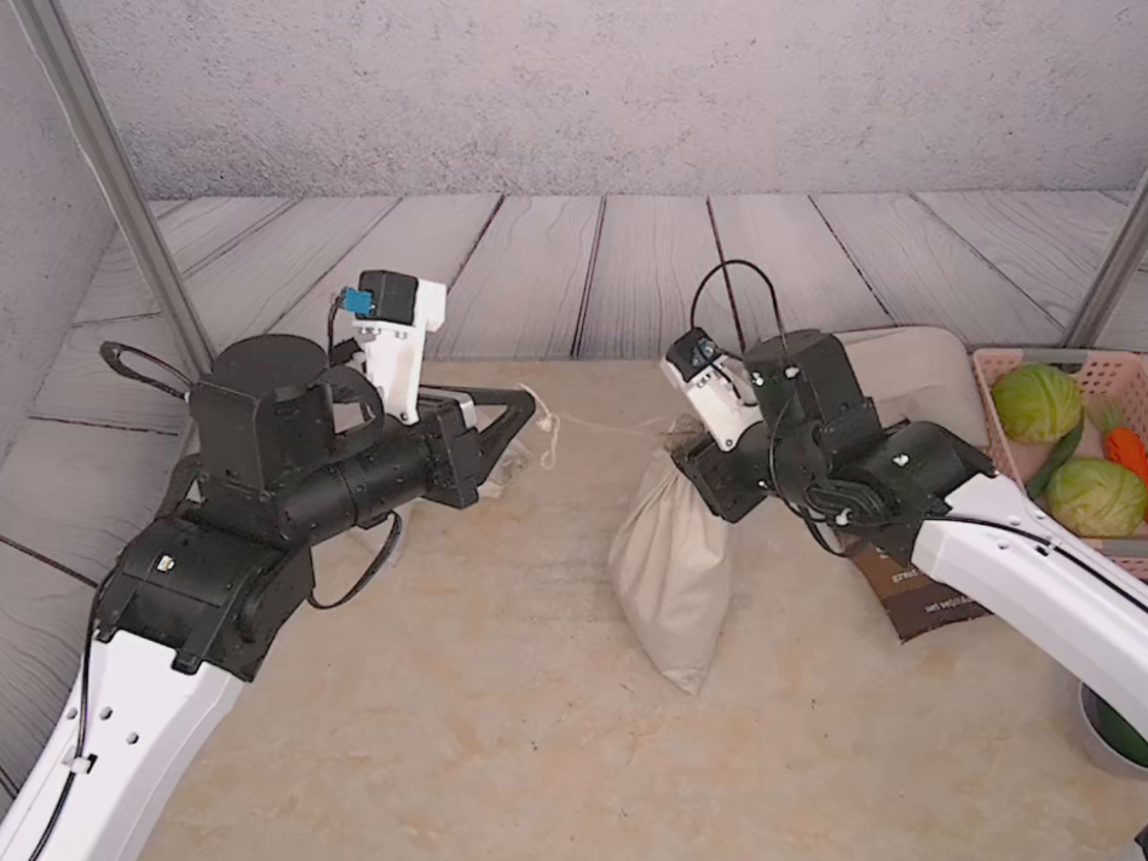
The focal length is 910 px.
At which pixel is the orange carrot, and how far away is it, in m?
(1124, 445), 1.104 m
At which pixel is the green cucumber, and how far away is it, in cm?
(1063, 448), 111.8 cm
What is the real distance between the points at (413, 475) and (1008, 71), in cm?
79.8
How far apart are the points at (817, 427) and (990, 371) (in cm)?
65.6
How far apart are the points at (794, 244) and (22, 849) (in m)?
0.978
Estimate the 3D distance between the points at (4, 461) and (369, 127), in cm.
50.3
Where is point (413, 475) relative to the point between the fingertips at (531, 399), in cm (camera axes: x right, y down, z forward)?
-6.7, 4.9, -8.1
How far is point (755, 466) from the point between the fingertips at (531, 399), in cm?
17.7
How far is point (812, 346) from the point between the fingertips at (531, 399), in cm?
19.3
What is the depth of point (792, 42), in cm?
94.7
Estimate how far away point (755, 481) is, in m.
0.687
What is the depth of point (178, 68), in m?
0.962
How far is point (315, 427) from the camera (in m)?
0.484
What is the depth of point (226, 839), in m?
0.844
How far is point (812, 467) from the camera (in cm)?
61.7
